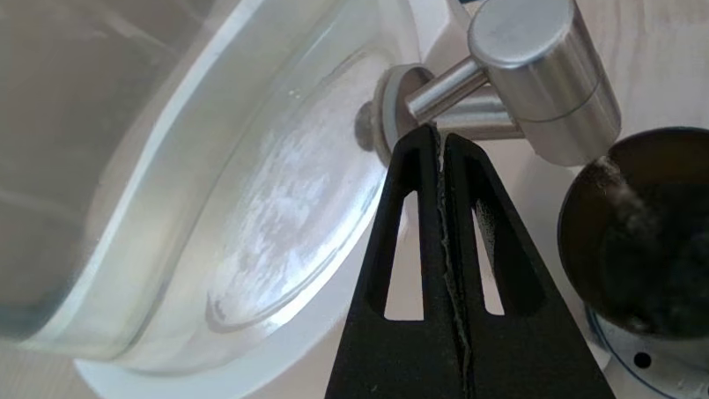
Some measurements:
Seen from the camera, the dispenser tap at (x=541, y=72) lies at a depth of 0.122 m.
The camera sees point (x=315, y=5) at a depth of 0.166 m.
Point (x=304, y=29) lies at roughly 0.164 m from the camera.
